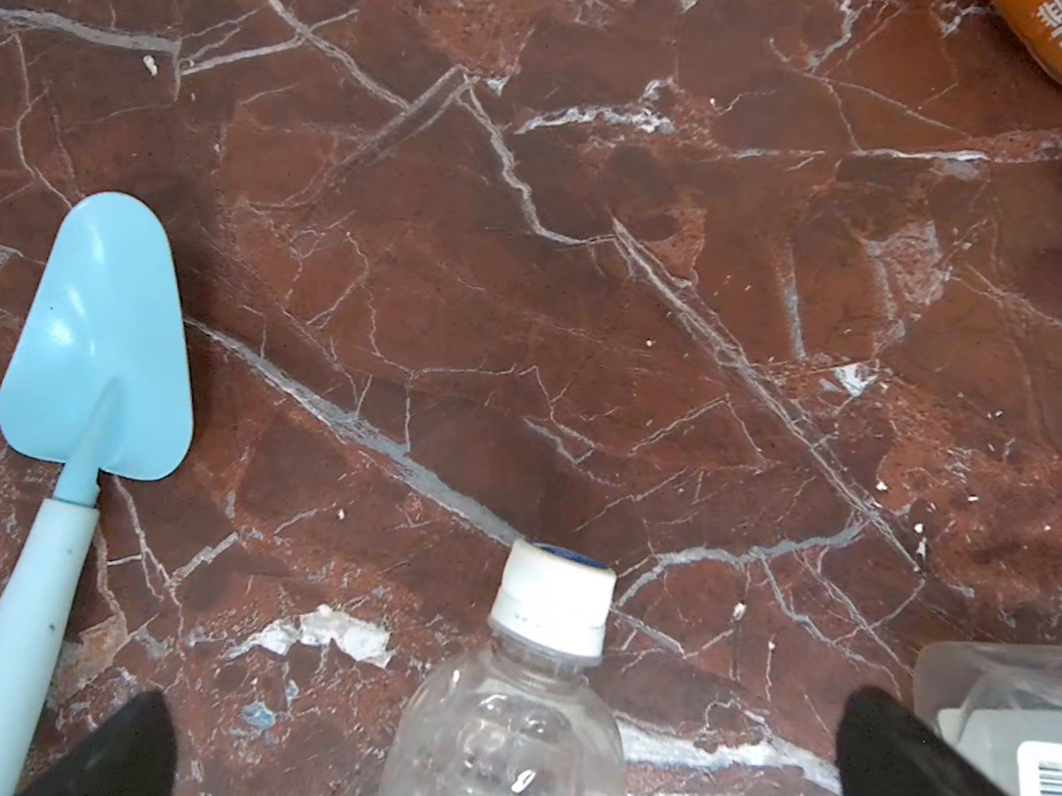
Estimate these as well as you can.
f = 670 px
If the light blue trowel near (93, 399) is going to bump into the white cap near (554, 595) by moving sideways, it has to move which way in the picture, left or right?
right

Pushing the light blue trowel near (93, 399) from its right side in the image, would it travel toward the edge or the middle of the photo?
the edge

